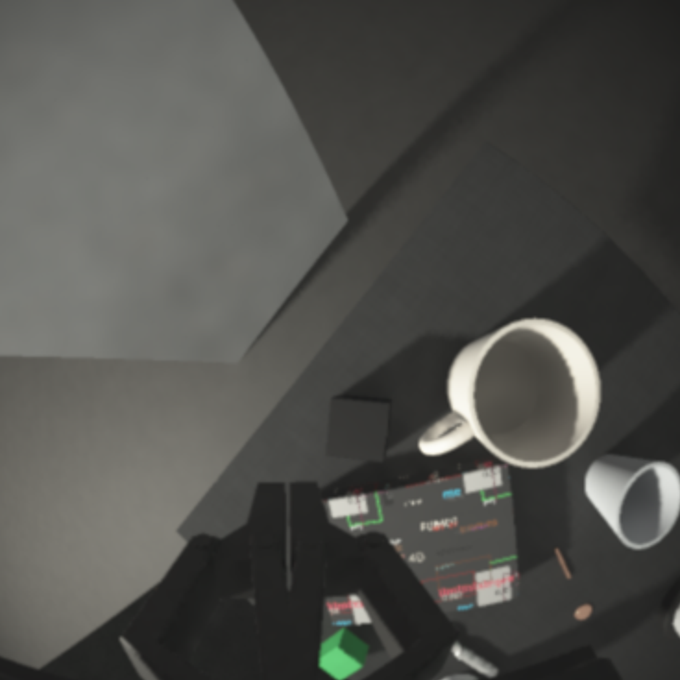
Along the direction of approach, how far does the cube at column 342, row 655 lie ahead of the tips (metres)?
0.107 metres
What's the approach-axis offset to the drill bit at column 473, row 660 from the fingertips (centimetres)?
8.3 centimetres
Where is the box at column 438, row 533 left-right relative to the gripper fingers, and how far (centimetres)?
12.5 centimetres to the right
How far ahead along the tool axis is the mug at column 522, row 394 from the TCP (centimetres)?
17.1 centimetres
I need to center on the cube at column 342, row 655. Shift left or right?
right
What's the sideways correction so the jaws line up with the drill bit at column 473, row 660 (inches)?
7.4 inches to the right
